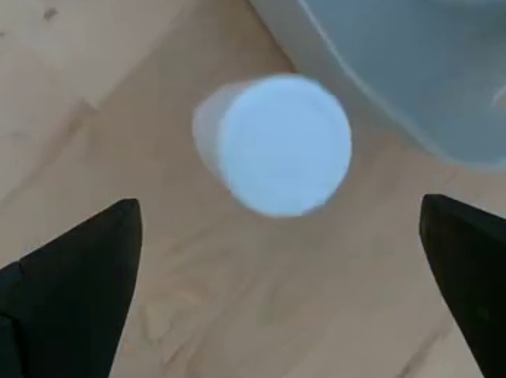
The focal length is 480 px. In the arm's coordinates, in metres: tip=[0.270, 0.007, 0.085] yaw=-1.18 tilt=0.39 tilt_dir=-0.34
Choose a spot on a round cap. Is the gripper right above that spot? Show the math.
Round cap: at (284, 130)
Going straight down, the gripper lands at: (260, 199)
Gap right in the image ≈ 0.006 m
Gap up in the image ≈ 0.018 m
Image right, in the arm's axes = (cos(yaw), sin(yaw)) = (cos(-1.18), sin(-1.18)) = (0.381, -0.925)
Image up, in the arm's axes = (-sin(yaw), cos(yaw)) = (0.925, 0.381)
Move = gap right · image right + gap up · image up = 0.006 · (0.381, -0.925) + 0.018 · (0.925, 0.381) = (0.019, 0.001) m
Goal = tip + move = (0.270, 0.007) + (0.019, 0.001) = (0.289, 0.008) m
Distance to move = √(0.019² + 0.001²) = 0.019 m
Lined up (within 0.02 m)? 0.019 < 0.02, so yes
